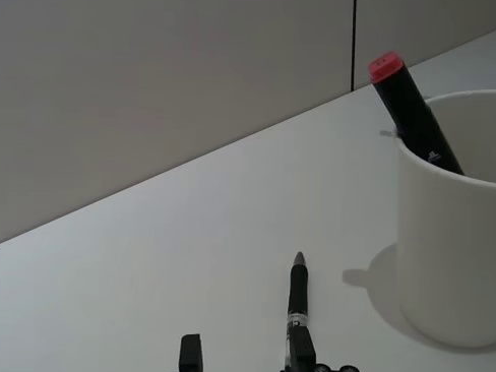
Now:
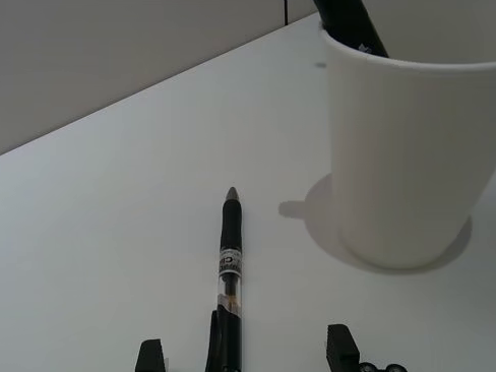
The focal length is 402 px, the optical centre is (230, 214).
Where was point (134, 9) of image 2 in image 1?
[220, 81]
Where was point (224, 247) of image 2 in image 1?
[291, 311]
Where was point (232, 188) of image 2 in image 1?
[299, 253]
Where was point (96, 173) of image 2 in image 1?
[176, 225]
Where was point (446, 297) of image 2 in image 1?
out of view
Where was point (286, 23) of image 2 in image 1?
[353, 88]
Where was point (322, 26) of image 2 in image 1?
[397, 135]
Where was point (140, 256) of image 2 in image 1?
[214, 308]
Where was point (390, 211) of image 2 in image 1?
[452, 296]
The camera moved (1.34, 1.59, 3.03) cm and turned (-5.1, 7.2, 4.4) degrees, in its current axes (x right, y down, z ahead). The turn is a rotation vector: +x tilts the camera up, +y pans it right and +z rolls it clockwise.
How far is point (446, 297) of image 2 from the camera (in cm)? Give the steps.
Same point in image 1: out of view, so can't triangulate
Estimated depth ≈ 20.2 cm
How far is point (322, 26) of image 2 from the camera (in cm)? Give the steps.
Same point in image 1: (397, 135)
Lens distortion: small
With the camera's turn undone = (397, 135) rotated by (5.1, -7.2, -4.4) degrees = (336, 91)
Disparity in y = 91 - 26 = 65 px
Pixels from centre = 91 - 214 = -123 px
Depth = (focal length · move down - pixels from centre · move ahead) / disparity = (402 · 1.59 - (-123) · 3.03) / 65 = (639.18 - (-372.69)) / 65 = 1011.87 / 65 = 15.6 cm
